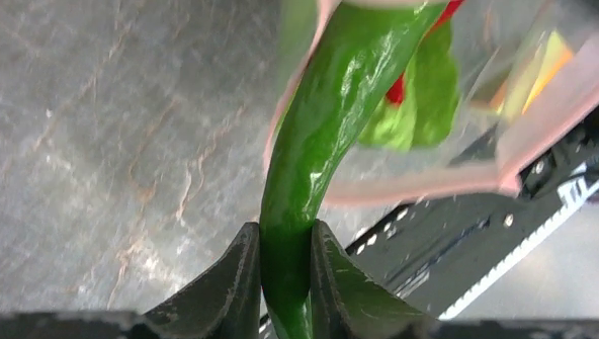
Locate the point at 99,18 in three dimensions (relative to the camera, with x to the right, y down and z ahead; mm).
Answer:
(-122, -92, 264)

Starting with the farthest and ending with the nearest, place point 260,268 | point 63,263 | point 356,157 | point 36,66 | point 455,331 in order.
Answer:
point 356,157, point 63,263, point 36,66, point 260,268, point 455,331

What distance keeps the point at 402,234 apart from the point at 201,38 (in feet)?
0.74

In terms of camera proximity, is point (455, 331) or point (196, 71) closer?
point (455, 331)

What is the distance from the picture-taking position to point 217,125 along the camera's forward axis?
0.992 feet

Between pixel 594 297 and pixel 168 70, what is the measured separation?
0.50 m

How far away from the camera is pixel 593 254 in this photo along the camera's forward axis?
46.4 centimetres

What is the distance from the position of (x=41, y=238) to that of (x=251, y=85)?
17.1 centimetres

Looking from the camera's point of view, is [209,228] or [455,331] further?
[209,228]

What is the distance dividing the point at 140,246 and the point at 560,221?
394mm

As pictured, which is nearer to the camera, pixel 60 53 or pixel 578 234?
pixel 60 53

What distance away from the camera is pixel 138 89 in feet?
0.92

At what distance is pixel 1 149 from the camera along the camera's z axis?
260 millimetres

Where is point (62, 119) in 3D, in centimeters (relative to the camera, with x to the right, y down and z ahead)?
(-14.8, -3.1, 26.9)

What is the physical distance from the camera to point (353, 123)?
0.14 meters

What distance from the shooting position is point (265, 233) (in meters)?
0.13

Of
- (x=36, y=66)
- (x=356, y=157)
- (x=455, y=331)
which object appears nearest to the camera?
(x=455, y=331)

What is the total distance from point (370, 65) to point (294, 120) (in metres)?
0.03

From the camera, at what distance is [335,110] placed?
132mm

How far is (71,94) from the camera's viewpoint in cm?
26.8

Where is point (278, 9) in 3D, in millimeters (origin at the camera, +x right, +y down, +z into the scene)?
(-14, -109, 300)

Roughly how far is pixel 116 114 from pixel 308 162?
0.19 metres

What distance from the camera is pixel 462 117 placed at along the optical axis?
14.62 inches
